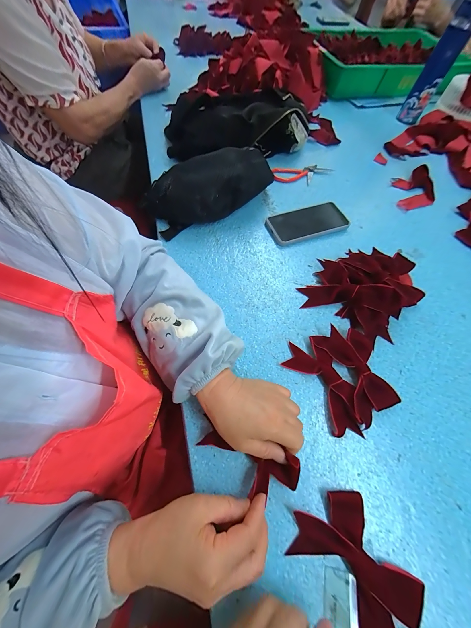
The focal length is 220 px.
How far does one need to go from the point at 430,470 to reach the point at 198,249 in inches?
18.59

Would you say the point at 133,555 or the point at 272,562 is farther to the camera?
the point at 272,562

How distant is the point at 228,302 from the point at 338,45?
1.03 m

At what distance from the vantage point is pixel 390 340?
1.189 ft

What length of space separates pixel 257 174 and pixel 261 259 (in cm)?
16.2

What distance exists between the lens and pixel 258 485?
0.822 ft

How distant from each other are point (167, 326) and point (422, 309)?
430 mm

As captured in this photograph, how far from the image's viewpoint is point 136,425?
0.27 m

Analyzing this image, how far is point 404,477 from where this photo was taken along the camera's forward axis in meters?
0.28

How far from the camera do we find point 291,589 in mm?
228

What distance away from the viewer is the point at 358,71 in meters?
0.67

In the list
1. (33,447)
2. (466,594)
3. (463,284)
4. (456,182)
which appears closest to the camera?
(33,447)

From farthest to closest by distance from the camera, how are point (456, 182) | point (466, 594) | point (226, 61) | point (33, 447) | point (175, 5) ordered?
point (175, 5)
point (226, 61)
point (456, 182)
point (466, 594)
point (33, 447)

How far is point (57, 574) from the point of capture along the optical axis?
0.19 m

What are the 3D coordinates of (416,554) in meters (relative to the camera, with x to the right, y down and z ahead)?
(0.198, 0.263, 0.246)

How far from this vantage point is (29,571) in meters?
0.20

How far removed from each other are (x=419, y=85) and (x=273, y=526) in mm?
1081

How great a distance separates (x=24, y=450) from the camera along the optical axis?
0.552 ft

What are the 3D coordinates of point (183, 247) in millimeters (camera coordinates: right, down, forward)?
(-100, -126, 427)

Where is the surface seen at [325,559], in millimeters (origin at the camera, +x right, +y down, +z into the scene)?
(96, 263, 240)

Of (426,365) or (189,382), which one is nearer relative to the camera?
(189,382)

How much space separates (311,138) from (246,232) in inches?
15.58

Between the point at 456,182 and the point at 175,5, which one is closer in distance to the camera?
the point at 456,182
